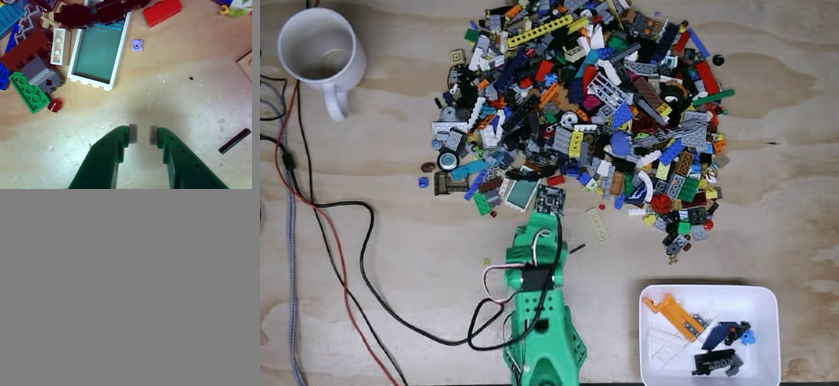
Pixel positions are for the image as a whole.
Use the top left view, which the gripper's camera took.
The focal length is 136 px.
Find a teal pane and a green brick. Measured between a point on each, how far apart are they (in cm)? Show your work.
Teal pane: at (99, 55), depth ≈ 16.3 cm
Green brick: at (24, 91), depth ≈ 16.7 cm
Gap in the image plane ≈ 10.1 cm
Depth gap = 16.7 − 16.3 = 0.4 cm
Total distance = √(gap in the image plane² + depth gap²) = √(10.1² + 0.4²) = 10.1 cm
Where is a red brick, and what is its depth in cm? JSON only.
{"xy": [162, 11], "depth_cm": 15.0}
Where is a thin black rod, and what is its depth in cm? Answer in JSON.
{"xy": [234, 141], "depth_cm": 15.1}
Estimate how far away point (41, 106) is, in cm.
16.5
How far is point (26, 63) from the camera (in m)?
0.163
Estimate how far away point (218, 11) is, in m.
0.151
